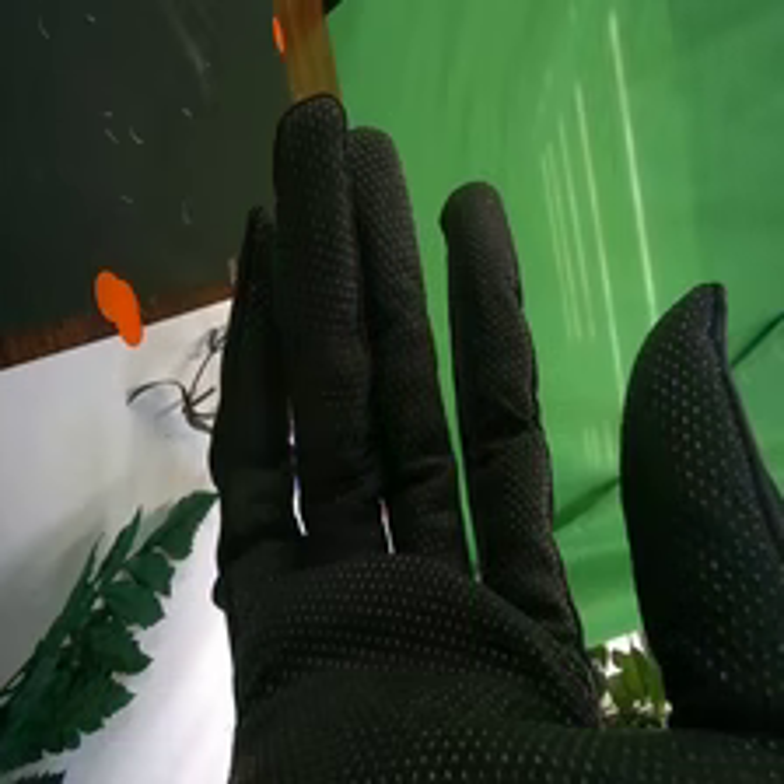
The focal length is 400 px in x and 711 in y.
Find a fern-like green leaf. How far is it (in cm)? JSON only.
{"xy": [110, 631], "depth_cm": 14.4}
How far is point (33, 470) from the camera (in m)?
0.14
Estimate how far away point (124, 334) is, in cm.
17.7
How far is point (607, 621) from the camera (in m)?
1.31
